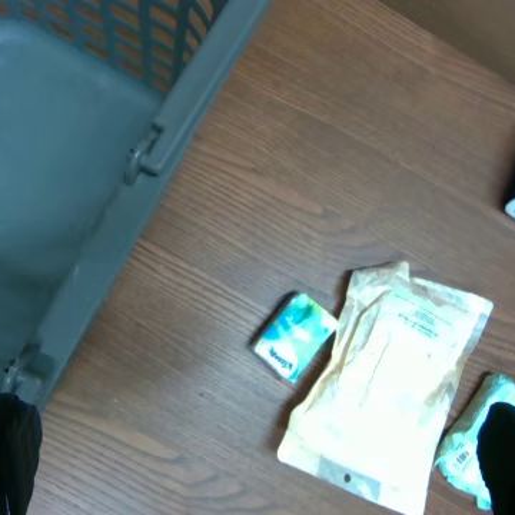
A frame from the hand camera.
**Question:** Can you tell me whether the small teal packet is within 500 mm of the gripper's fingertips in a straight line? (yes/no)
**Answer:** Yes.

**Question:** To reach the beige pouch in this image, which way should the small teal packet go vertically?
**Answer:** Down.

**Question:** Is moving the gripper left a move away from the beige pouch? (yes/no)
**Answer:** Yes.

